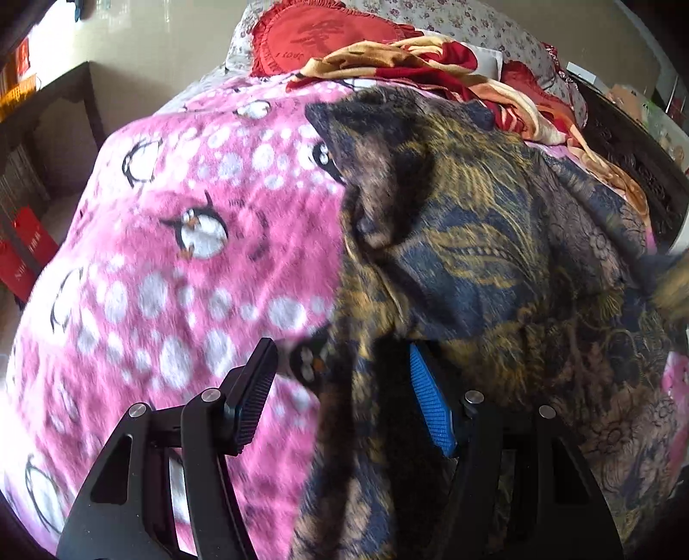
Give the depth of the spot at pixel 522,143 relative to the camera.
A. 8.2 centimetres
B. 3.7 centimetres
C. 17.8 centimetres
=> C
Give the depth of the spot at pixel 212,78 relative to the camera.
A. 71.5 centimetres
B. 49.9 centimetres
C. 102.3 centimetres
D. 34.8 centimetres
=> B
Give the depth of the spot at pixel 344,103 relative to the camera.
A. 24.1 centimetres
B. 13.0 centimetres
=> B
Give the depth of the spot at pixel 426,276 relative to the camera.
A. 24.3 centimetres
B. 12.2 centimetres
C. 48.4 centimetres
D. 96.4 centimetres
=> B
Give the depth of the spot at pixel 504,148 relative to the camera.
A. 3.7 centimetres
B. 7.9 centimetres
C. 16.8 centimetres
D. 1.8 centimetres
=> C
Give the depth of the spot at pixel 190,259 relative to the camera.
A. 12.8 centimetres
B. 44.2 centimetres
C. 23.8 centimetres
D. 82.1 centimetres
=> A
